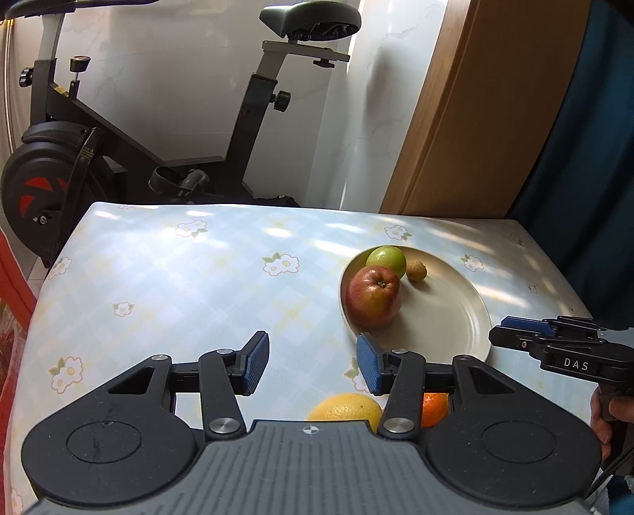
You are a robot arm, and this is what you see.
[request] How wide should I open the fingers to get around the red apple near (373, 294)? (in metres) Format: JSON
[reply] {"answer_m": 0.055}
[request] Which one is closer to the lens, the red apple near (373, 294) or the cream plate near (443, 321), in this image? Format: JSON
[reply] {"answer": "red apple"}
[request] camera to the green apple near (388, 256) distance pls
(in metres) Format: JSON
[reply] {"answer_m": 0.331}
